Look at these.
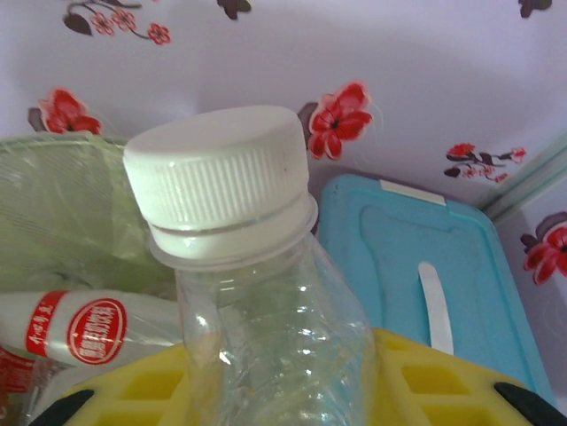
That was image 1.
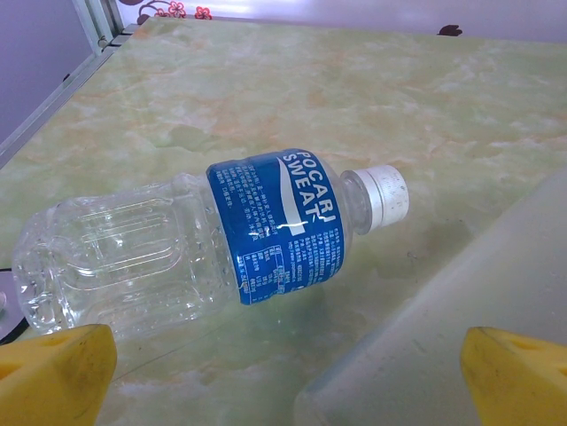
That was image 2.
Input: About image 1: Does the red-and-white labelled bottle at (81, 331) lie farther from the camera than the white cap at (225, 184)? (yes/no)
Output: yes
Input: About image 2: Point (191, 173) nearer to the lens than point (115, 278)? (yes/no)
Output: no
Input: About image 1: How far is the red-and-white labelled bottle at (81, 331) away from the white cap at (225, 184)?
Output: about 22 cm
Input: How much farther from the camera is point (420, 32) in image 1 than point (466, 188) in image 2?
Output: 11 cm
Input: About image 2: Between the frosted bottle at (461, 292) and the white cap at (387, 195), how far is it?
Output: about 5 cm
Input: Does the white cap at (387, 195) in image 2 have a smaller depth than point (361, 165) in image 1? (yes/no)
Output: yes
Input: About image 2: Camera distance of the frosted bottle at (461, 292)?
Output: about 12 cm
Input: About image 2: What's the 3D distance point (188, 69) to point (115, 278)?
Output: about 25 cm
